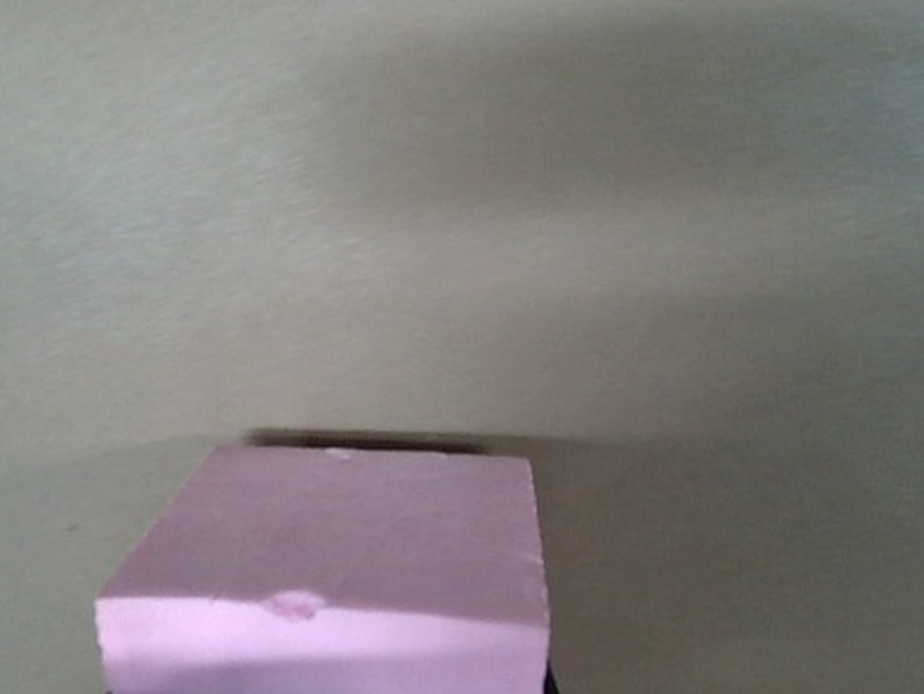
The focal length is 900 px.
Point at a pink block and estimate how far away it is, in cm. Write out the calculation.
Location: (326, 623)
Endpoints: (109, 688), (540, 688)
Span in the image = 540 - 109 = 431 px
Real span: about 6.0 cm
Distance from the camera = focal length * real span / span in the image = 900 * 6.0 / 431 = 12.5 cm
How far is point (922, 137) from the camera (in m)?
0.162
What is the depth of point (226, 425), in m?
0.189
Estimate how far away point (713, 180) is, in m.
0.168
